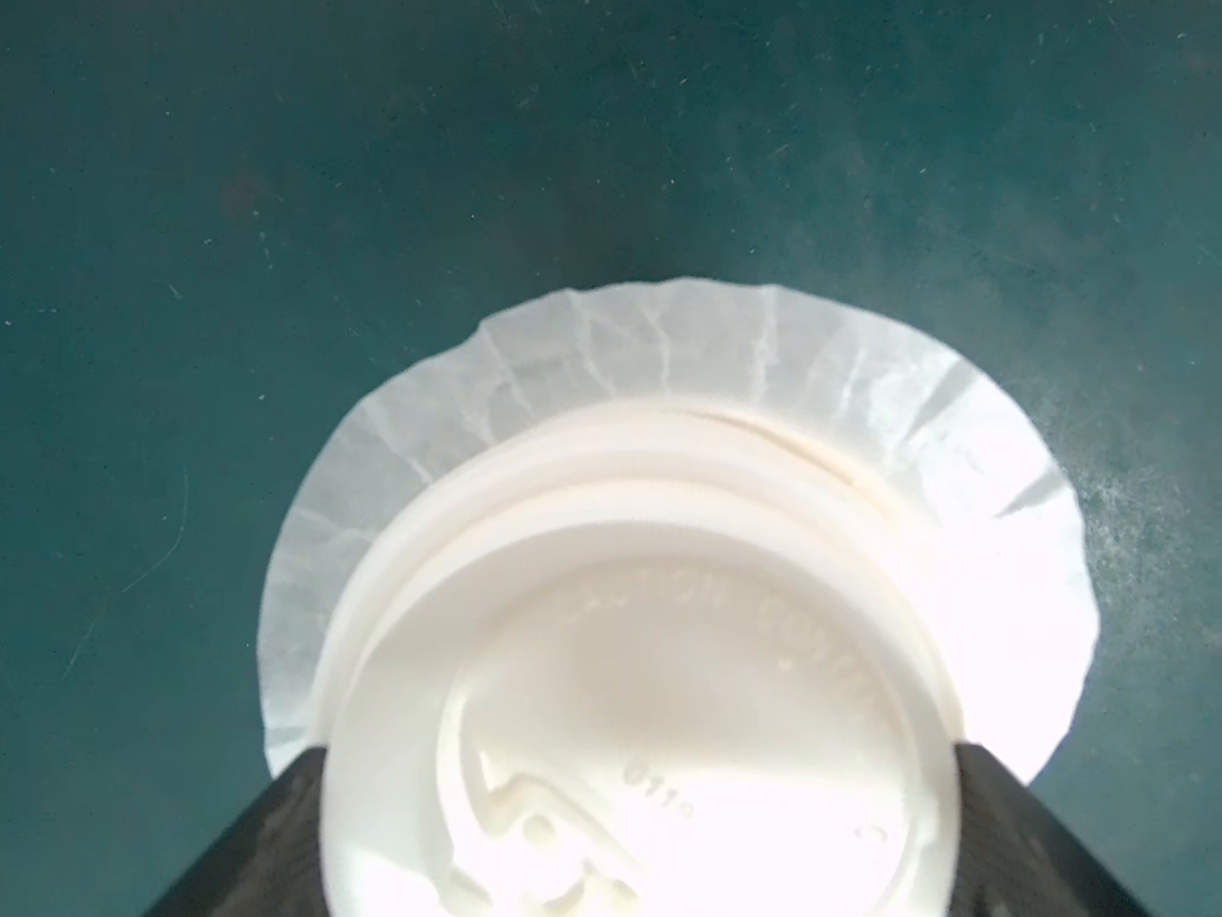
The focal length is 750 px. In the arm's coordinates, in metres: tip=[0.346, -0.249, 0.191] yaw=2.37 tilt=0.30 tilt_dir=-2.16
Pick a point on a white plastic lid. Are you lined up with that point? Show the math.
White plastic lid: at (638, 718)
Spot straight below the gripper: (643, 776)
Offset right in the image ≈ -0.001 m
Offset up in the image ≈ 0.007 m
Image right, in the arm's axes = (cos(yaw), sin(yaw)) = (cos(2.37), sin(2.37)) = (-0.717, 0.697)
Image up, in the arm's axes = (-sin(yaw), cos(yaw)) = (-0.697, -0.717)
Move = offset right * image right + offset up * image up = -0.001 * (-0.717, 0.697) + 0.007 * (-0.697, -0.717) = (-0.004, -0.006) m
Goal = tip + move = (0.346, -0.249) + (-0.004, -0.006) = (0.342, -0.255) m
Length of the move = sqrt((-0.004)^2 + (-0.006)^2) = 0.007 m
Lined up (within 0.02 m)? 0.007 < 0.02, so yes
